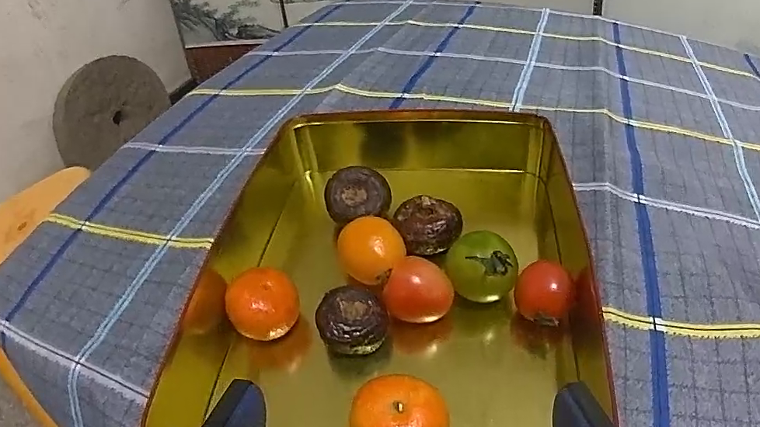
Q1. Placing a thin print of this photo face down on a lightbox and looking down through the paper, which side would the round stone disc appear on: right or left? Return JSON.
A1. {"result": "right"}

Q2. If the green tomato at <481, 265> were pushed sideways until it fit snugly against the round stone disc, which way would it travel in the photo, right or left? Return JSON.
A2. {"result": "left"}

Q3. Does the round stone disc fail to be farther from the camera than the green tomato at <481, 265>? Return JSON.
A3. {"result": "no"}

Q4. If a banner gradually covered the image from the top down, which of the round stone disc or the green tomato at <481, 265> would be hidden first? Return JSON.
A4. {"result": "the round stone disc"}

